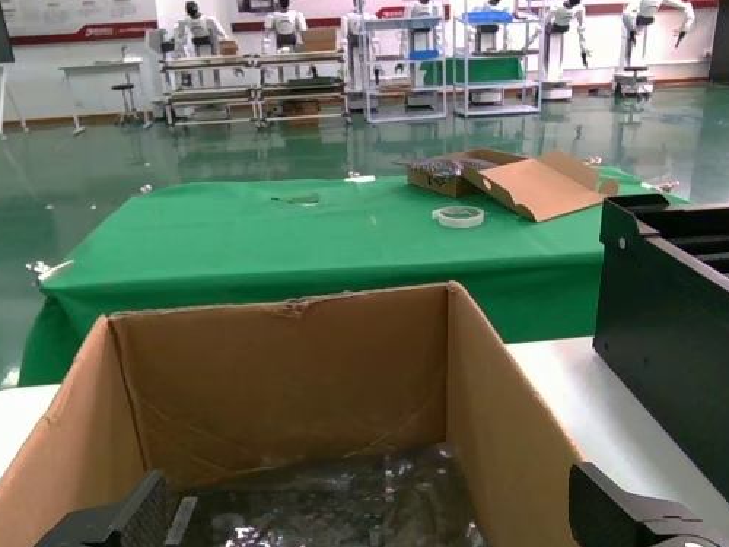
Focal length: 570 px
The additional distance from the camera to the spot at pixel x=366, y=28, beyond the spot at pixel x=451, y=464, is 564 cm.
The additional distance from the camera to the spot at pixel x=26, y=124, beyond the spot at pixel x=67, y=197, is 243 cm.
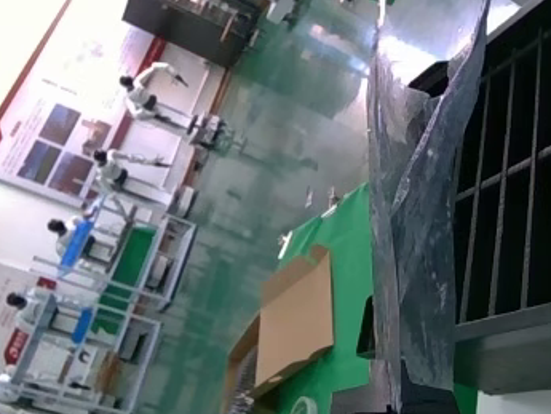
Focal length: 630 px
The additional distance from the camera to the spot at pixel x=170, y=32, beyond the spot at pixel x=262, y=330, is 656 cm.
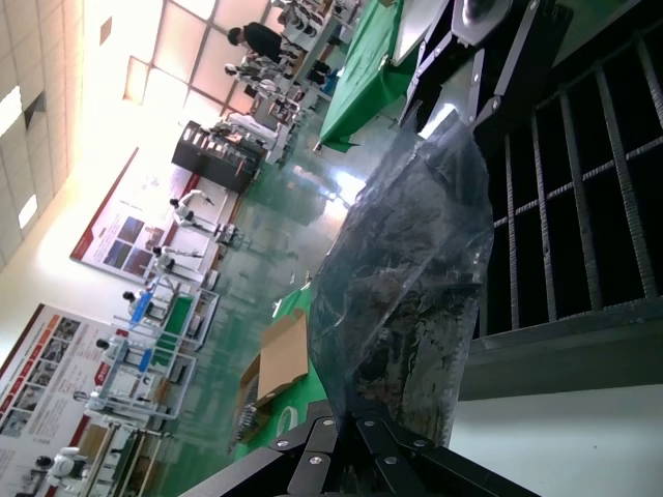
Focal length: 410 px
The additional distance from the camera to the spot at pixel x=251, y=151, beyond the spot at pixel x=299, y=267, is 382 cm.
